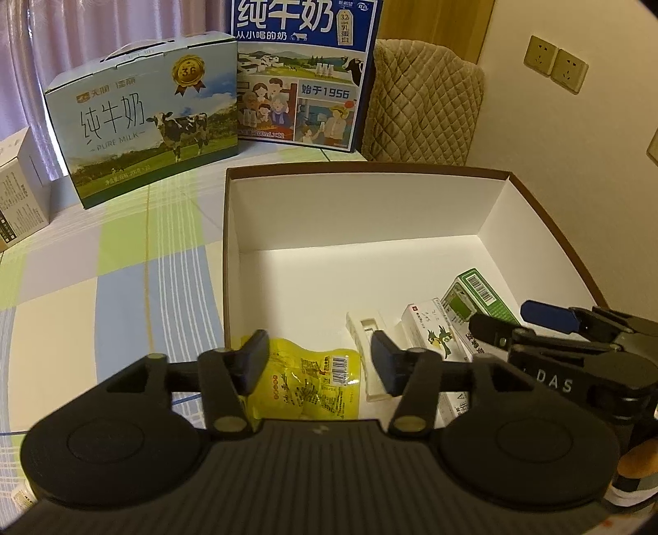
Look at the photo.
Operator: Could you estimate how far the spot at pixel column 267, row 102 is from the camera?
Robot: The camera is 46.0 centimeters from the spot at pixel column 267, row 102.
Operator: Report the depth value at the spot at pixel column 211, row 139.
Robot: About 43.3 centimeters from the camera.
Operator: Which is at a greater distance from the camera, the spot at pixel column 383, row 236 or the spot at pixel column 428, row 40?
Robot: It's the spot at pixel column 428, row 40.
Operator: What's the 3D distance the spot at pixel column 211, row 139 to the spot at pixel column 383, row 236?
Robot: Roughly 30.0 centimeters in a straight line.
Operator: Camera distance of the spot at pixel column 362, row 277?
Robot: Roughly 35.1 centimeters from the viewpoint.
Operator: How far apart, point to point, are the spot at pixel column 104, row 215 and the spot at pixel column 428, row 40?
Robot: My estimate is 75.5 centimeters.
